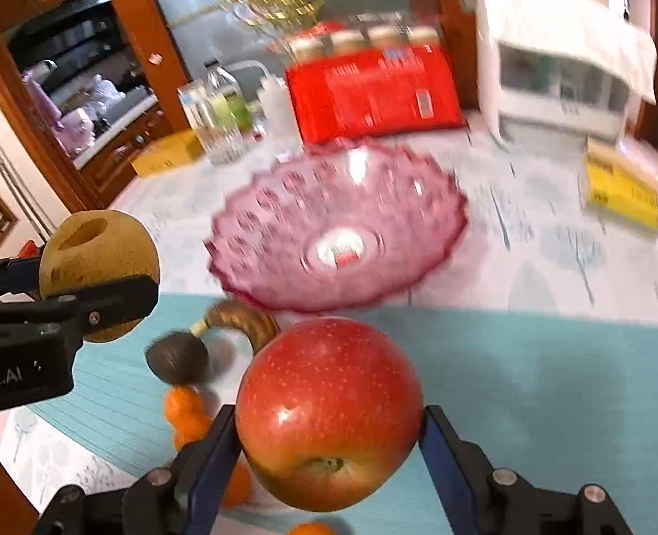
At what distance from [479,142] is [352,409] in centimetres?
55.2

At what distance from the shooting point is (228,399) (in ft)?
0.945

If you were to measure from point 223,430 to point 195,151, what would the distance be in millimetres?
711

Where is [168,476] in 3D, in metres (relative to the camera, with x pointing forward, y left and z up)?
(0.063, 0.040, -0.049)

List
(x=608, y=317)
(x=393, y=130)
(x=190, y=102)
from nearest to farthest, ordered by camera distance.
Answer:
(x=608, y=317) < (x=393, y=130) < (x=190, y=102)

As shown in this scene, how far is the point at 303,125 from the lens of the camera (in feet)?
1.770

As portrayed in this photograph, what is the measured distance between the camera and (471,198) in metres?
0.409

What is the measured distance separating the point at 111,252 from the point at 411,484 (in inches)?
9.79

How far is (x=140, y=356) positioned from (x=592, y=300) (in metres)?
0.521

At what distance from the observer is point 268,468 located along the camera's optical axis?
0.283 feet

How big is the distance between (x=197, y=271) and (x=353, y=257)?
0.683 ft

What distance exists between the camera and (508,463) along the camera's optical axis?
20.0 cm

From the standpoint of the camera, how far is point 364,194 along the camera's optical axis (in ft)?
1.381

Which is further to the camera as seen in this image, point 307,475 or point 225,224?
point 225,224

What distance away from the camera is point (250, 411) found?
0.090 metres

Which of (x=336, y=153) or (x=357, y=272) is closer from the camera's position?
(x=357, y=272)

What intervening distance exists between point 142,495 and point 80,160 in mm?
1617

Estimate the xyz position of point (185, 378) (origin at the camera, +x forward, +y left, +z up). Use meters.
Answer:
(0.279, 0.136, -0.100)

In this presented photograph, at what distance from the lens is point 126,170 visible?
4.662 feet

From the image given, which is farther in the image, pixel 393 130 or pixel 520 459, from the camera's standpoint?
pixel 393 130

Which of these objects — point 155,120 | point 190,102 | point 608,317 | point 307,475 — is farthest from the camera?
point 155,120

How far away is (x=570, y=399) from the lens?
0.717 feet

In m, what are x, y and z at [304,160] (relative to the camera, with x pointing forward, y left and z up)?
(0.432, 0.032, 0.145)
